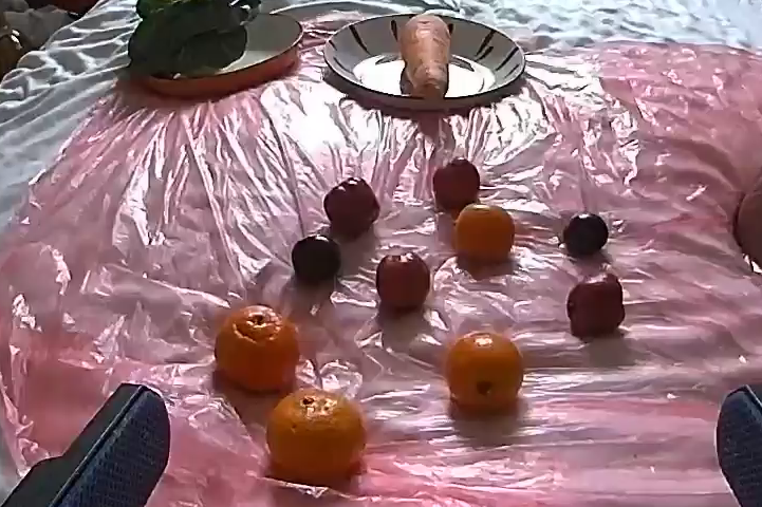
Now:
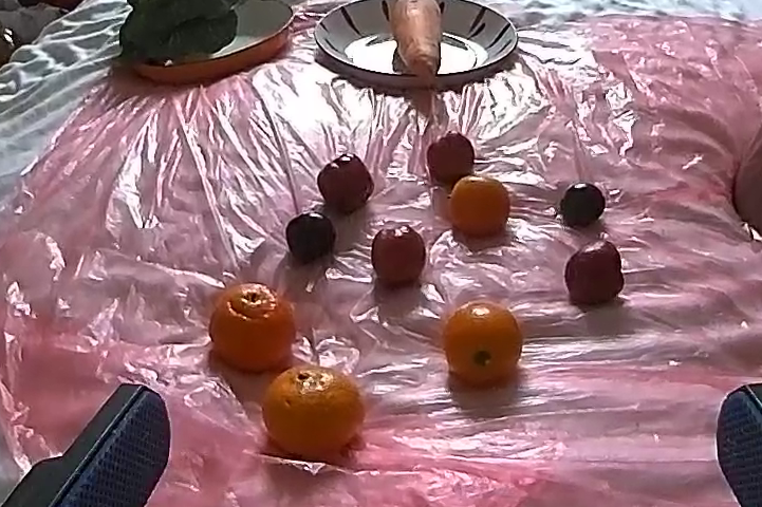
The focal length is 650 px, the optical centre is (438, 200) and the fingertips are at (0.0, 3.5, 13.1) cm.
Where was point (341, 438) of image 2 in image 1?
[344, 463]
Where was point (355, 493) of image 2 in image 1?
out of view
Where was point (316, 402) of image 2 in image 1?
[320, 427]
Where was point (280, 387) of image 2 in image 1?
[285, 410]
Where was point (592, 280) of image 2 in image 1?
[594, 311]
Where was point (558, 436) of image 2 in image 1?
[557, 467]
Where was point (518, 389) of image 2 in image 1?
[519, 418]
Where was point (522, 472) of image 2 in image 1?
[521, 502]
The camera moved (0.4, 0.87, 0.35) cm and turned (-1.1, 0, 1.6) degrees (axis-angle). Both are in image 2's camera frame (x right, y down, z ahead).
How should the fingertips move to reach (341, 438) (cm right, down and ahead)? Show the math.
In image 1: (344, 463)
Lens distortion: too large to triangulate
Depth ~ 26.4 cm
Right of the camera ~ -4.1 cm
Down from the camera ~ 10.2 cm
From the fingertips = (right, down, depth) - fingertips = (-4.1, 10.2, 26.4) - (0.0, 3.5, 13.1) = (-4.1, 6.7, 13.3) cm
If I closed now, would that point be between the fingertips? no
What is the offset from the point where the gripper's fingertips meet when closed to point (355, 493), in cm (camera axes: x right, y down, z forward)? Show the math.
In image 1: out of view, so can't triangulate
Depth ~ 24.1 cm
Right of the camera ~ -3.3 cm
Down from the camera ~ 11.8 cm
From the fingertips = (right, down, depth) - fingertips = (-3.3, 11.8, 24.1) - (0.0, 3.5, 13.1) = (-3.3, 8.3, 11.0) cm
If I closed now, would that point be between the fingertips? no
